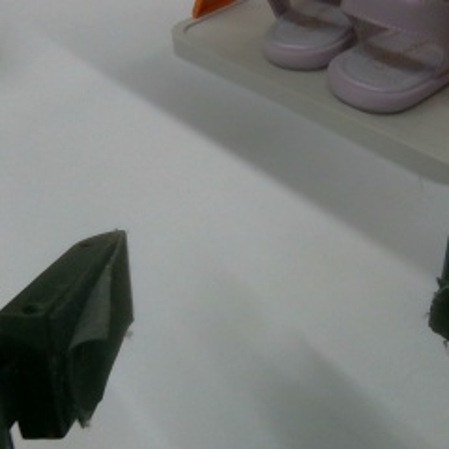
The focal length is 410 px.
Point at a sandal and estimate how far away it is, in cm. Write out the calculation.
Location: (311, 32)
Edges: (266, 35), (352, 35)
Size in pixels = 352 - 266 = 86 px
Real size ≈ 5.5 cm
Distance from the camera = focal length × real size / size in pixels = 410 × 5.5 / 86 = 26.2 cm
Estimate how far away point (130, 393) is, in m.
0.140
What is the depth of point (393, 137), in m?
0.202
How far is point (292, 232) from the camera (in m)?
0.180
